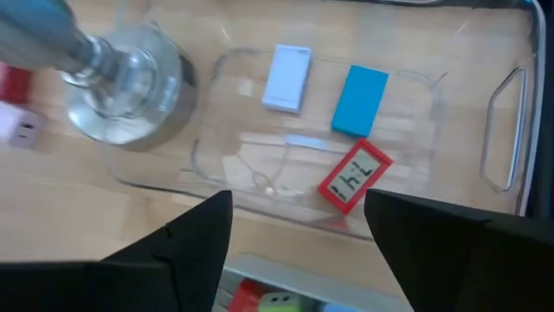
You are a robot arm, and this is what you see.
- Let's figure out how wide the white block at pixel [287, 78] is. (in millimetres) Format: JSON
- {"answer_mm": 37}
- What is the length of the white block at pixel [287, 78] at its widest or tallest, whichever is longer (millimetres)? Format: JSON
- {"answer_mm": 65}
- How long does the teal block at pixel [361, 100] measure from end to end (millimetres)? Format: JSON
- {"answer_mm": 64}
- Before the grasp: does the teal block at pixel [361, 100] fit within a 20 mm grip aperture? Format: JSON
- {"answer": false}
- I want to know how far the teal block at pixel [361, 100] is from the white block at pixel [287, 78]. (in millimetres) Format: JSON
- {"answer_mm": 71}
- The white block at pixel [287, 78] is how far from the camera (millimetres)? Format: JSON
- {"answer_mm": 267}
